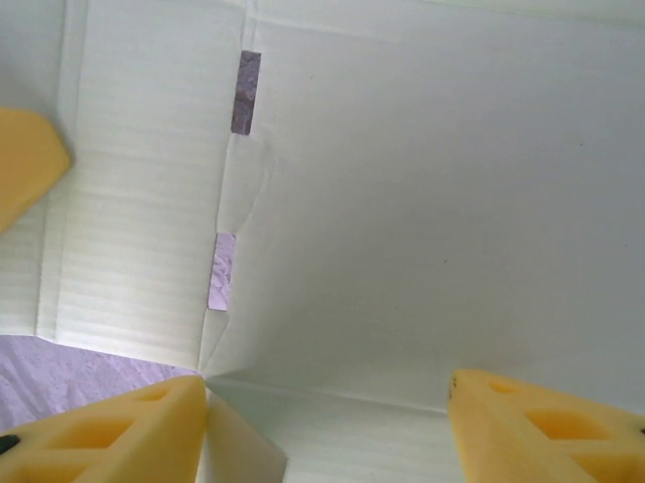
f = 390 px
**I'm wondering how far the surface at (410,292) is from the surface at (136,199).**
~71 mm

**Is the surface at (381,315) nearer the camera than the surface at (150,404) is?**
Nope.

**From this vantage point, how far off is the surface at (182,312)?**
Approximately 100 mm.

**distance from camera to the surface at (136,199)?**
The camera is 98 mm from the surface at (136,199).

**I'm checking: the surface at (13,203) further than 200 mm from the camera?**
Nope.

**Determine the distance from the surface at (13,203) to the surface at (150,404).**
approx 54 mm

**How far back from the lens is the surface at (410,292)?**
Depth: 95 mm.

